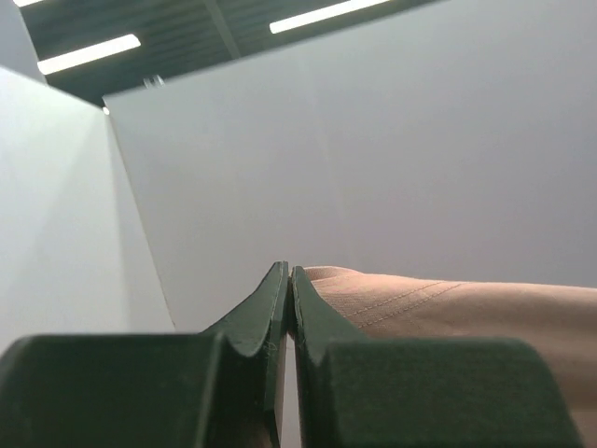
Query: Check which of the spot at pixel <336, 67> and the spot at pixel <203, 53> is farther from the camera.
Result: The spot at pixel <203, 53>.
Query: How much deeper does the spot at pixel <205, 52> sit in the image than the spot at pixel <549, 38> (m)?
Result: Around 1.370 m.
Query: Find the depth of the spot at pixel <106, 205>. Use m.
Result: Around 0.671 m.
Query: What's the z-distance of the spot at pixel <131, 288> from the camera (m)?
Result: Around 0.683 m.
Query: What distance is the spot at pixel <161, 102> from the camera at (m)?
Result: Around 0.709 m.
